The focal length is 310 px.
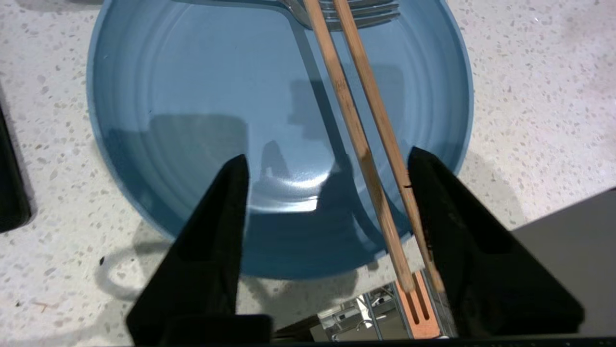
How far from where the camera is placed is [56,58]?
17.5 cm

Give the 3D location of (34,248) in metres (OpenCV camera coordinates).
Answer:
(-0.144, 0.039, 0.164)

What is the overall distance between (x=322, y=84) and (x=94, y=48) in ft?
0.40

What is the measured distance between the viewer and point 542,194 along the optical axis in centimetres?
22.0

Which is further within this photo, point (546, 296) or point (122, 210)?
point (122, 210)

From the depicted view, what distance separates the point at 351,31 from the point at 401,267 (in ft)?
0.41

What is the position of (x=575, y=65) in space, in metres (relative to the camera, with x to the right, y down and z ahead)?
(0.208, -0.085, 0.237)

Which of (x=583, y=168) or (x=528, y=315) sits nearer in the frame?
(x=528, y=315)

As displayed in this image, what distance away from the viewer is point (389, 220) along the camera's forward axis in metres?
0.15

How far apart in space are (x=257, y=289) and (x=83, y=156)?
0.405ft

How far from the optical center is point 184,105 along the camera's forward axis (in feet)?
0.59

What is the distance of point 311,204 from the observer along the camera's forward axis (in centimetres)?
18.4

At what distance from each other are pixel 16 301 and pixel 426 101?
0.26 metres

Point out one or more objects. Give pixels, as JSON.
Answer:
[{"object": "chopsticks", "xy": [365, 145]}]

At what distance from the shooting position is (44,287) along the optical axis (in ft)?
0.54

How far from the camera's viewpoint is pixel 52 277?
165 mm

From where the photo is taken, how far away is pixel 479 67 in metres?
0.22

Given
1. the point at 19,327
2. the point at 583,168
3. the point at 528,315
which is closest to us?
the point at 528,315
